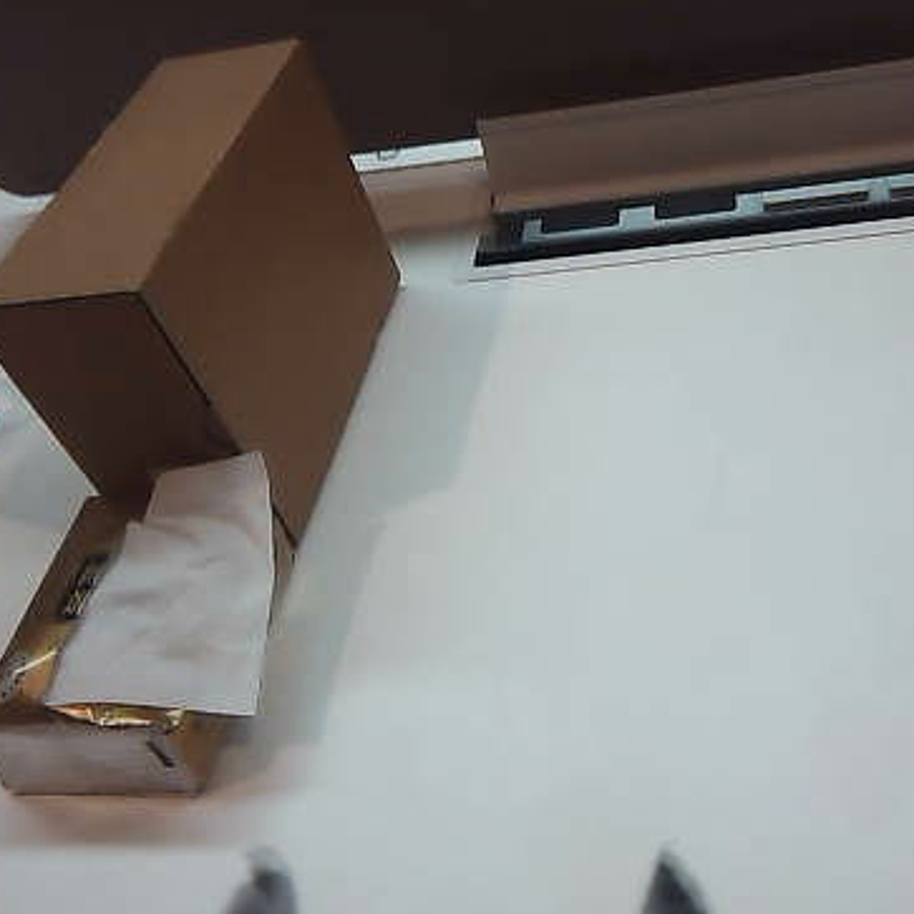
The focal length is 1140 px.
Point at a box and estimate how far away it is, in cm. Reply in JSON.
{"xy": [192, 305], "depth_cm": 53.2}
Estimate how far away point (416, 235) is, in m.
0.82
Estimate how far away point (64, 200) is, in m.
0.57
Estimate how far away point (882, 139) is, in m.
0.79
